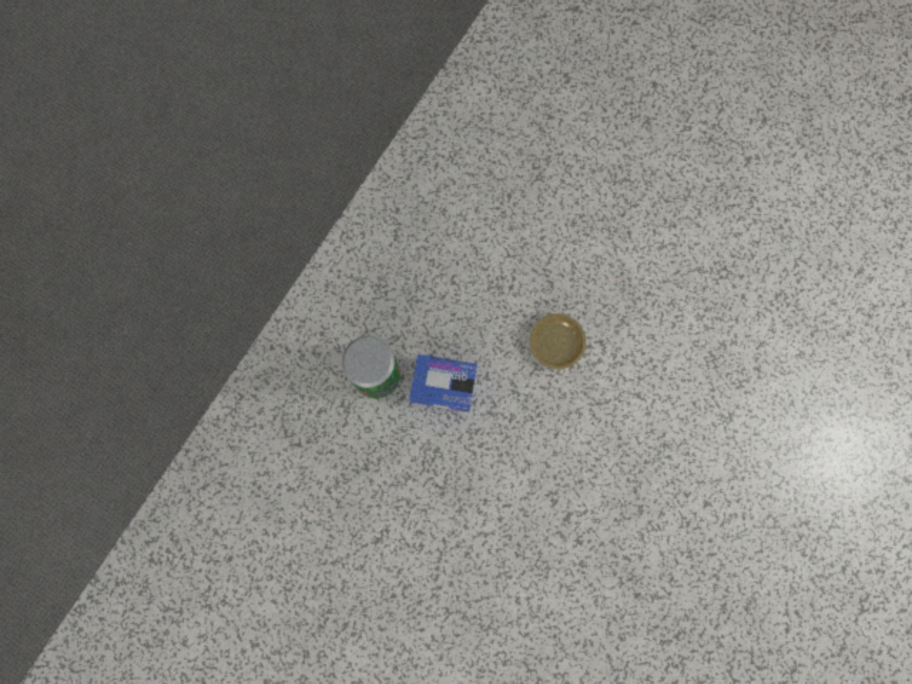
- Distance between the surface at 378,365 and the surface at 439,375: 11.7 centimetres
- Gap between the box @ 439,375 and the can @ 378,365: 1.9 centimetres
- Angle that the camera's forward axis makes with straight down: 11 deg
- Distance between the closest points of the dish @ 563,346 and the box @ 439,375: 7.7 centimetres
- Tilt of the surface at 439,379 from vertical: 90 deg
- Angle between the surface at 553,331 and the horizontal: 2 deg
